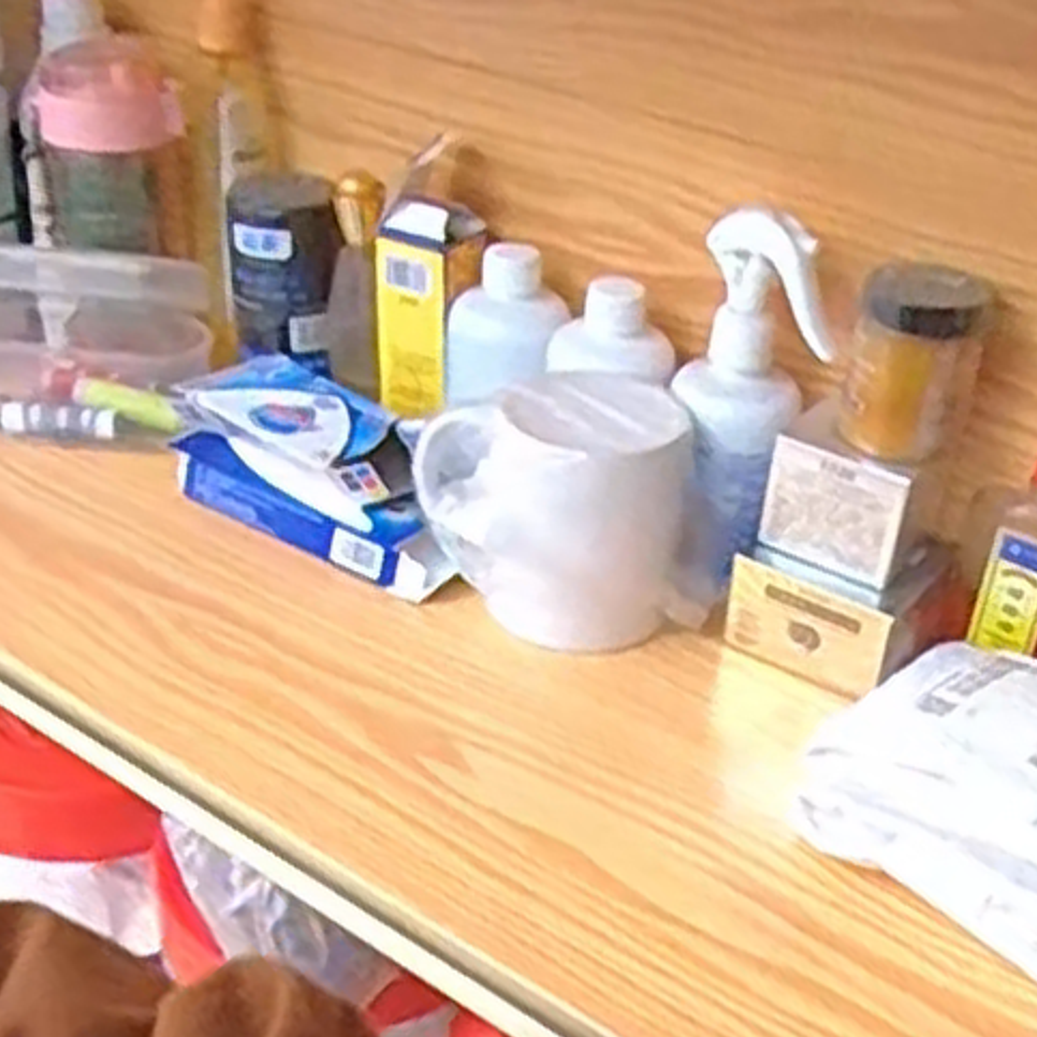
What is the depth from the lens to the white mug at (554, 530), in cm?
60.2
